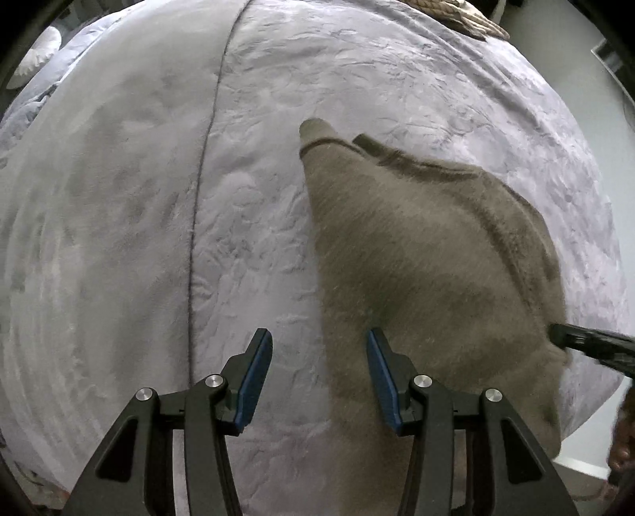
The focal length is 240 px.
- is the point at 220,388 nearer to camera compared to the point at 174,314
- yep
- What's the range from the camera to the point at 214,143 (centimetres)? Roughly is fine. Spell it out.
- seventeen centimetres
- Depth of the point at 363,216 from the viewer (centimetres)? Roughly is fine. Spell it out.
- fifteen centimetres
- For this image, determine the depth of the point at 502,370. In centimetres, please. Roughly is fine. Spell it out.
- twelve centimetres
